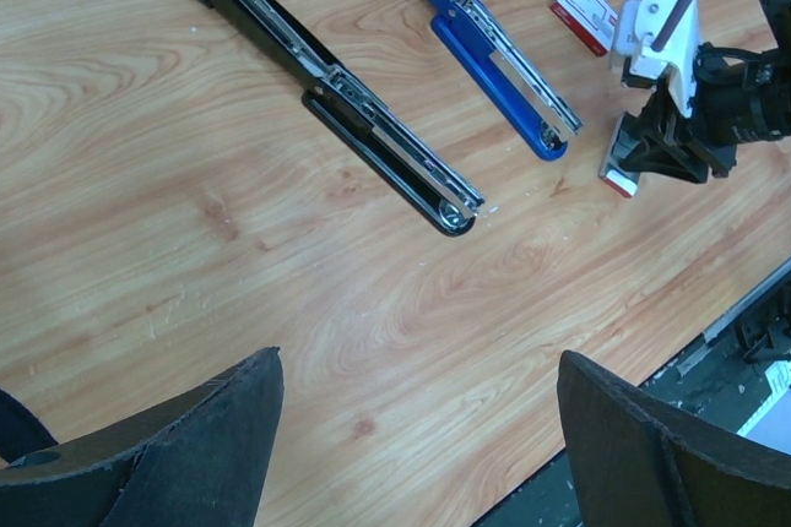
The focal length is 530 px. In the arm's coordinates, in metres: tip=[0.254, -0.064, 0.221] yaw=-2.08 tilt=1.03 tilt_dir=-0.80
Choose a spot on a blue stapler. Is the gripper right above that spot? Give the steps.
Blue stapler: at (466, 27)
Where the gripper would land: (273, 346)
Offset right in the picture ≈ 0.127 m
Offset up in the picture ≈ 0.239 m
Picture right, in the arm's axes = (cos(yaw), sin(yaw)) = (cos(-2.08), sin(-2.08)) = (-0.487, -0.873)
Picture up, in the arm's axes = (-sin(yaw), cos(yaw)) = (0.873, -0.487)
Move = offset right × picture right + offset up × picture up = 0.127 × (-0.487, -0.873) + 0.239 × (0.873, -0.487) = (0.147, -0.227) m
New position = tip + move = (0.254, -0.064) + (0.147, -0.227) = (0.401, -0.291) m
Distance to move = √(0.147² + (-0.227)²) = 0.270 m
Lined up (within 0.02 m)? 0.270 ≥ 0.02, so no
